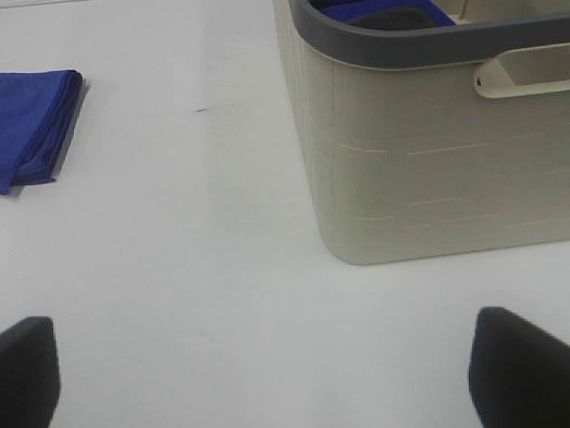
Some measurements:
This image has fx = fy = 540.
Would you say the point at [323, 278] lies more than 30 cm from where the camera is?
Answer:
yep
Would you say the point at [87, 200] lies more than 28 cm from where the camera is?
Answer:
yep
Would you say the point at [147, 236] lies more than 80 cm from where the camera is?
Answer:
nope
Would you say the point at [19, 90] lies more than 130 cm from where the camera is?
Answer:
nope
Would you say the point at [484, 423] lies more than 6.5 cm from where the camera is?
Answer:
yep
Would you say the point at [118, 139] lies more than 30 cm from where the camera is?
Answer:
yep
